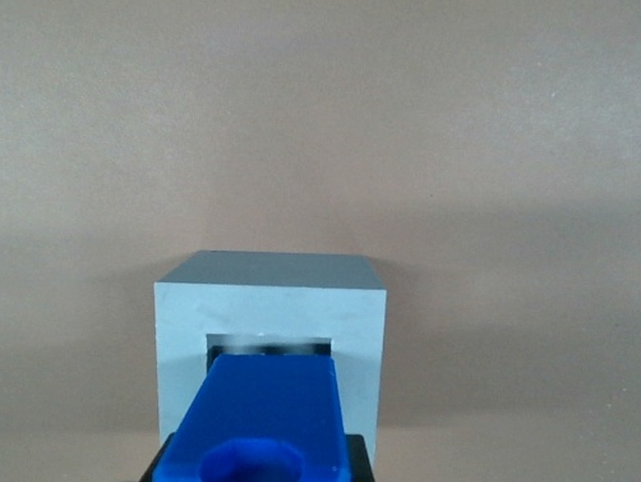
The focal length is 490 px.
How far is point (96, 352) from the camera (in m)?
0.279
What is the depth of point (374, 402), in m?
0.199
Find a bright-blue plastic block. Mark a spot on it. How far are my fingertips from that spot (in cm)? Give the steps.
Where the fingertips would meet: pixel (272, 448), depth ≈ 15.5 cm
Bright-blue plastic block: pixel (253, 473), depth ≈ 12.9 cm
Forward = object depth - fingertip depth = 12.9 - 15.5 = -2.6 cm
Right of the fingertips ≈ -0.3 cm
Down from the fingertips ≈ -0.2 cm
Total distance = √(forward² + right² + down²) = √((-2.6)² + (-0.3)² + (-0.2)²) = 2.6 cm
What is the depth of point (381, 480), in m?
0.297
